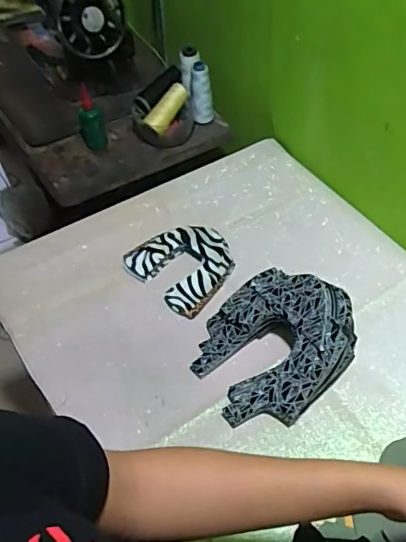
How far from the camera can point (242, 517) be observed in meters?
0.358

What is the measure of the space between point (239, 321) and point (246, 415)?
13.8cm

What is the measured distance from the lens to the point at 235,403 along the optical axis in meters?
0.632

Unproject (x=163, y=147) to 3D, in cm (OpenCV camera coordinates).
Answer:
(-7.4, -23.8, 104.5)

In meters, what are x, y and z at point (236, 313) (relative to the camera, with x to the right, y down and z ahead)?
(0.049, 0.062, 0.701)

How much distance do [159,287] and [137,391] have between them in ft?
0.586

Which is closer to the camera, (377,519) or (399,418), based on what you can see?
(377,519)

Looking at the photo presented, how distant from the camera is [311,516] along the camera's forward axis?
0.357m

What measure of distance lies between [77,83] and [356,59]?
1.991 feet

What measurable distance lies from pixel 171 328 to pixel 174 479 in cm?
38.6

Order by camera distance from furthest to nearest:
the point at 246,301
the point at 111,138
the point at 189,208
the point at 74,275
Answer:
1. the point at 111,138
2. the point at 189,208
3. the point at 74,275
4. the point at 246,301

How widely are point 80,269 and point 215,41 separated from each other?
592mm

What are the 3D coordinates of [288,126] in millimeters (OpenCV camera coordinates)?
(173, -281, 1019)

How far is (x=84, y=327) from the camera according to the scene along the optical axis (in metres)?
0.754

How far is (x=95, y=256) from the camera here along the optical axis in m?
0.834

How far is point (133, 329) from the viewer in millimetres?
745

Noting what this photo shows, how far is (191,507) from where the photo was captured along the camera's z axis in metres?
0.353

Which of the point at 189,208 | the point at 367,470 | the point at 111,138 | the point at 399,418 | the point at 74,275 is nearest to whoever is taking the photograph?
the point at 367,470

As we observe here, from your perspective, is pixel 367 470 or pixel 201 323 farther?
pixel 201 323

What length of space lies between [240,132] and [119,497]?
907 mm

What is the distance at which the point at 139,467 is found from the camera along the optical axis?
1.185 ft

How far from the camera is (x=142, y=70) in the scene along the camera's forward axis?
1215 mm

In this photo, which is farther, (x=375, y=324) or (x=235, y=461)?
(x=375, y=324)
